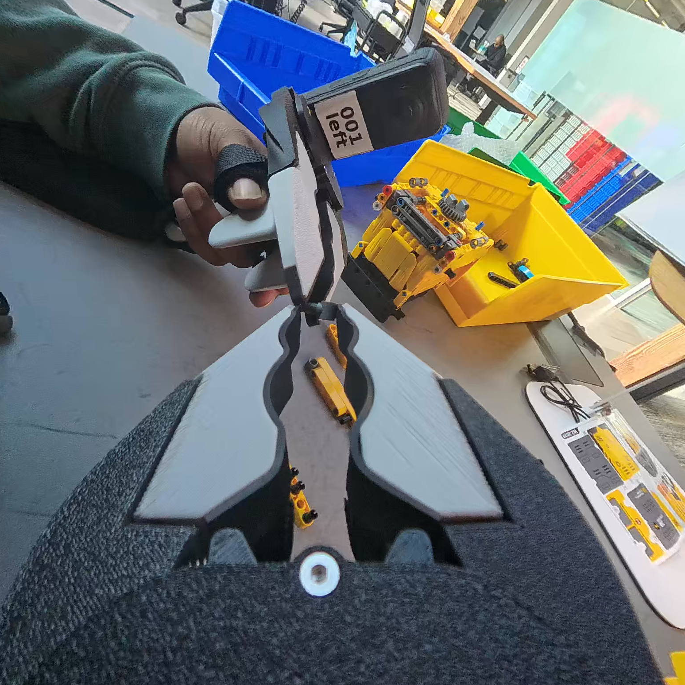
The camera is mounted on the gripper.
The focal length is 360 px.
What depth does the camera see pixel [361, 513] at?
Around 7.7 centimeters.
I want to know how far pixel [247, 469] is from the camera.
Roughly 7.0 centimeters from the viewpoint.
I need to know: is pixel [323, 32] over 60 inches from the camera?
yes
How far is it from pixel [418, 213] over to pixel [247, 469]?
approx 27.9 centimeters
